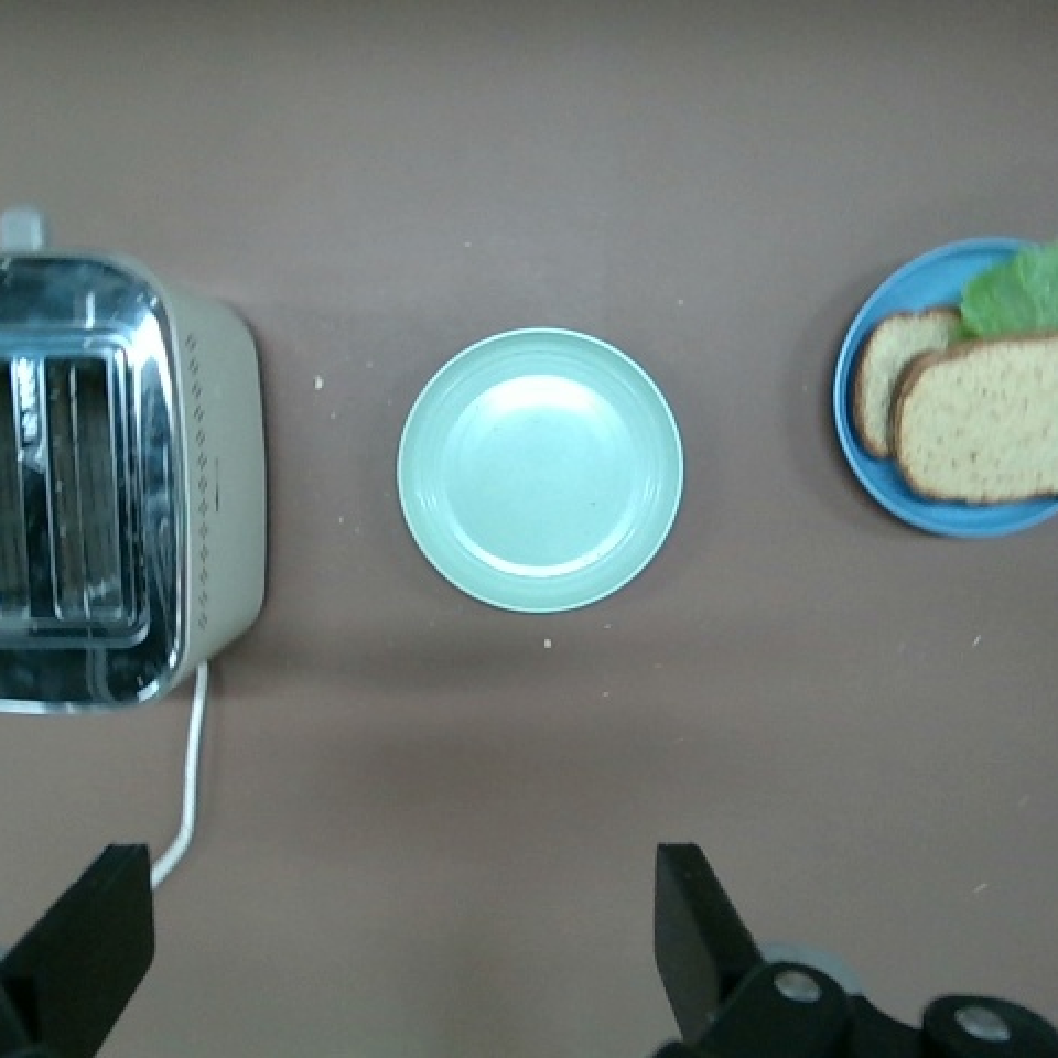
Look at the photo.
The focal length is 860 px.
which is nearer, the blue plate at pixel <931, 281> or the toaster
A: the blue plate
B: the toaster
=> B
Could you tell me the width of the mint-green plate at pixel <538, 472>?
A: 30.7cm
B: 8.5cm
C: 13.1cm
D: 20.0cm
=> D
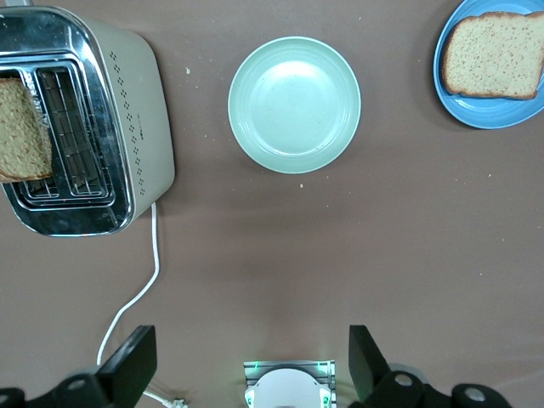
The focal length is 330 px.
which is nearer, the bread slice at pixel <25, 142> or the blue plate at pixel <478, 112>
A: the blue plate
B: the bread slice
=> B
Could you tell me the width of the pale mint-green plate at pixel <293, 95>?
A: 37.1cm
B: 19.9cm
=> B
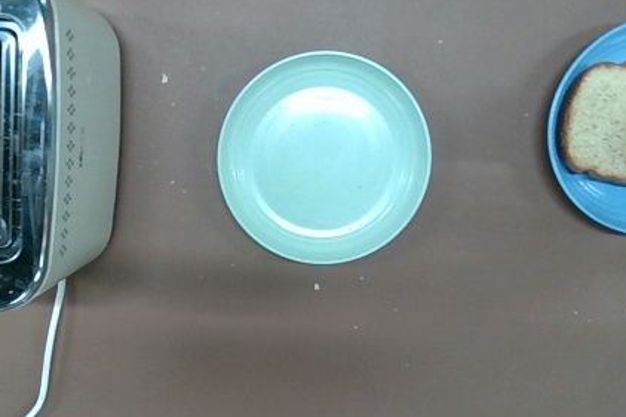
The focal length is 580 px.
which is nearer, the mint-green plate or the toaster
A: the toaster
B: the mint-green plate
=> A
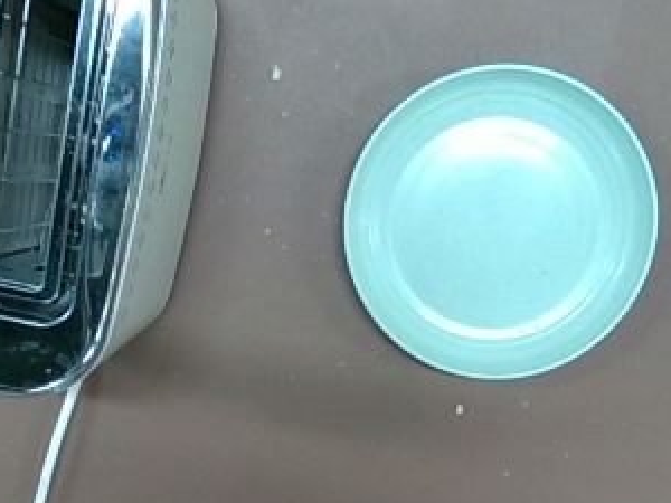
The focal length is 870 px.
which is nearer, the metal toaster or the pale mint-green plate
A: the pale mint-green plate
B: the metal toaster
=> B
